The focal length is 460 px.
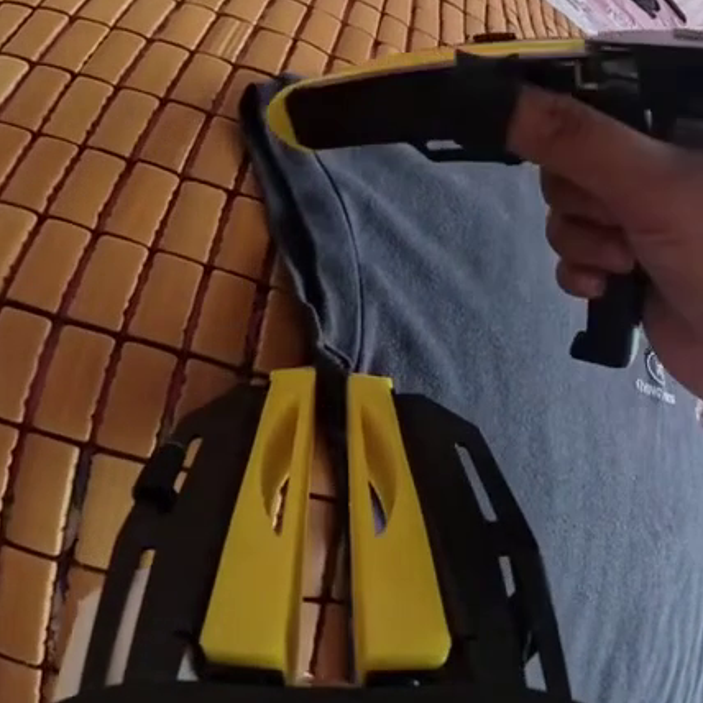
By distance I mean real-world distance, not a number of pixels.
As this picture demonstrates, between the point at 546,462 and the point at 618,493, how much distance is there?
86mm

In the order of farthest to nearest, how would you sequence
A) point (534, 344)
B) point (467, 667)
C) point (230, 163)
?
point (534, 344)
point (230, 163)
point (467, 667)

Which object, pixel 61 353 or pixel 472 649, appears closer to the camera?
pixel 472 649

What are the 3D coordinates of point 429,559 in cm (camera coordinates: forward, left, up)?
(7.4, -1.3, -3.5)

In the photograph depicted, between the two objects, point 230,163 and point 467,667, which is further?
point 230,163

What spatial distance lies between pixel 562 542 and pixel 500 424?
0.091 meters

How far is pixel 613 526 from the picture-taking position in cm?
28.8

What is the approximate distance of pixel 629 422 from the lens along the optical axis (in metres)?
0.326

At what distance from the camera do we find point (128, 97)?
8.66 inches

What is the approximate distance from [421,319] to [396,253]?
1.58 inches

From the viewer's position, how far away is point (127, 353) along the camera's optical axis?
7.31 inches

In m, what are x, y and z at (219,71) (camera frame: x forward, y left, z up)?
(0.249, 0.080, 0.172)

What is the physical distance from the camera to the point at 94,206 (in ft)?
0.648

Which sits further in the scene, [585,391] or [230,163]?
[585,391]

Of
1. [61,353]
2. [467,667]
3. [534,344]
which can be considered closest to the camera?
[467,667]

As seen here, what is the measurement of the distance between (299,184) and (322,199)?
0.58 inches

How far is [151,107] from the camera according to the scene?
0.224 meters

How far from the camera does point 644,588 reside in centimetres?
29.2

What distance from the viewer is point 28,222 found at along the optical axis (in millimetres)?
181

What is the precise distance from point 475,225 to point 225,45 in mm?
203

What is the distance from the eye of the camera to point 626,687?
0.263m

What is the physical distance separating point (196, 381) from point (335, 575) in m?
0.110

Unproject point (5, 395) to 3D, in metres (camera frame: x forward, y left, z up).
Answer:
(0.160, 0.143, -0.017)
